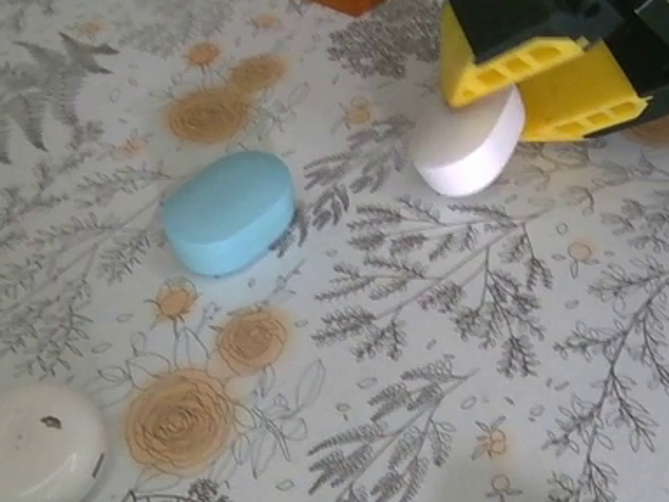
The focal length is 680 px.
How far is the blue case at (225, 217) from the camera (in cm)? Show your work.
Physical size ≈ 5.7 cm
Edge pixels: (172, 249), (290, 178)
Size in the image = sqrt((290 - 172)^2 + (249 - 178)^2) = 138 px
Distance from the camera = focal length * physical size / size in the image = 680 * 5.7 / 138 = 28.1 cm
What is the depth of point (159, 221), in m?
0.307
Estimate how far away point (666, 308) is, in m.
0.261
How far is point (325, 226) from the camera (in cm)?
29.9
